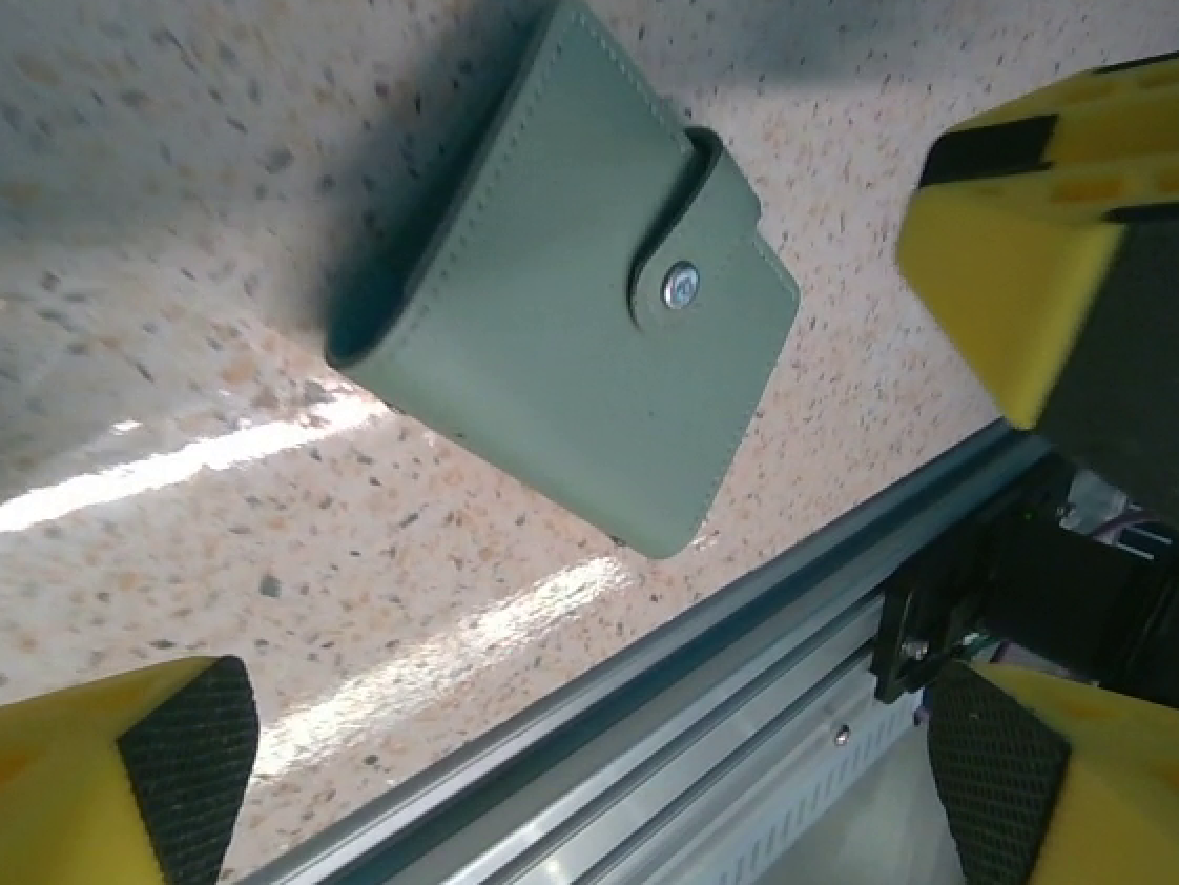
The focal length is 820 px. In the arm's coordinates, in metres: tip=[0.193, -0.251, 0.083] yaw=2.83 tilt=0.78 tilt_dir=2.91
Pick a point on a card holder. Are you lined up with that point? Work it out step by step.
Card holder: pixel (587, 326)
Spot straight below the gripper: (300, 479)
Error right in the picture ≈ 0.051 m
Error up in the picture ≈ 0.020 m
Picture right, in the arm's axes = (cos(yaw), sin(yaw)) = (cos(2.83), sin(2.83)) = (-0.952, 0.307)
Picture up, in the arm's axes = (-sin(yaw), cos(yaw)) = (-0.307, -0.952)
Move = error right · picture right + error up · picture up = 0.051 · (-0.952, 0.307) + 0.020 · (-0.307, -0.952) = (-0.055, -0.003) m
Goal = tip + move = (0.193, -0.251) + (-0.055, -0.003) = (0.138, -0.254) m
Length of the move = √((-0.055)² + (-0.003)²) = 0.055 m
Lined up (within 0.02 m)? 0.055 ≥ 0.02, so no
